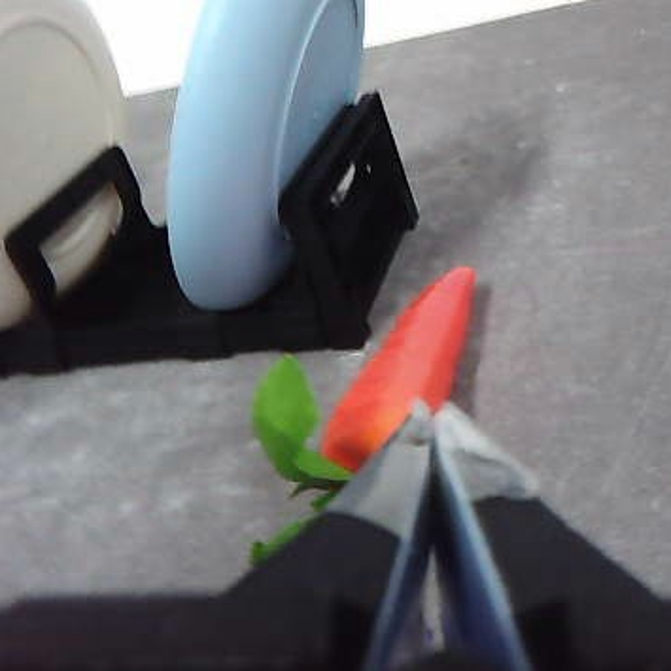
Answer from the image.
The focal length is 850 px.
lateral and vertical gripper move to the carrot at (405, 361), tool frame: left: 1.0 centimeters, down: 7.6 centimeters
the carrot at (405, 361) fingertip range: 18.5 centimeters
